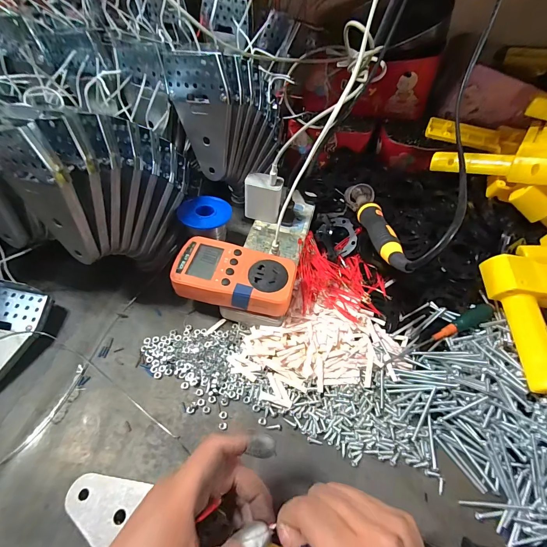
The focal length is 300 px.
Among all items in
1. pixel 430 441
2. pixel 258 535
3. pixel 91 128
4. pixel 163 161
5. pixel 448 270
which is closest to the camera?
pixel 258 535

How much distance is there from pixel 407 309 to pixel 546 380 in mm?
141

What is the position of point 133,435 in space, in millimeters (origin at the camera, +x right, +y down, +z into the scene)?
(-132, 152, 285)

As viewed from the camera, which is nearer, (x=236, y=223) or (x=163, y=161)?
(x=163, y=161)

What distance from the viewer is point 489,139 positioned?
0.465 metres

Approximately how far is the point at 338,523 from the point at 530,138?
0.515 metres

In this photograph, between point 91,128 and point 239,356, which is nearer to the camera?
point 91,128

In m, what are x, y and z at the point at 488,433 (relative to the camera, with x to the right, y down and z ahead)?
(0.203, 0.152, 0.288)

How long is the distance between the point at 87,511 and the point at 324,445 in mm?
205

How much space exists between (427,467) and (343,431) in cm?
8.2

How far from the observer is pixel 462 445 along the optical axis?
0.292 metres

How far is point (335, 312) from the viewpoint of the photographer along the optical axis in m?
0.347

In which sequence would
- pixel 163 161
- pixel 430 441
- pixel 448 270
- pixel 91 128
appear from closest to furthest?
pixel 91 128 → pixel 430 441 → pixel 163 161 → pixel 448 270

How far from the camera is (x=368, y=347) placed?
1.100 feet

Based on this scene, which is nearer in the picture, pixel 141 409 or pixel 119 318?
pixel 141 409

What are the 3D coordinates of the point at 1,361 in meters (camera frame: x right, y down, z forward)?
(-0.271, 0.088, 0.303)

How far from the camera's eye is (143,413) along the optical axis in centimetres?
29.8

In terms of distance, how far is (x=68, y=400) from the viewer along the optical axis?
0.299 meters

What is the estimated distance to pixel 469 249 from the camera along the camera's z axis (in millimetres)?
398

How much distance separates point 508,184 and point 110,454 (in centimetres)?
56.3

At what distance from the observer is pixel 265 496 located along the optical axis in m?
0.206

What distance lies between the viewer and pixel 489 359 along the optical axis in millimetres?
308

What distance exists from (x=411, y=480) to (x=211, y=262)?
0.934 feet
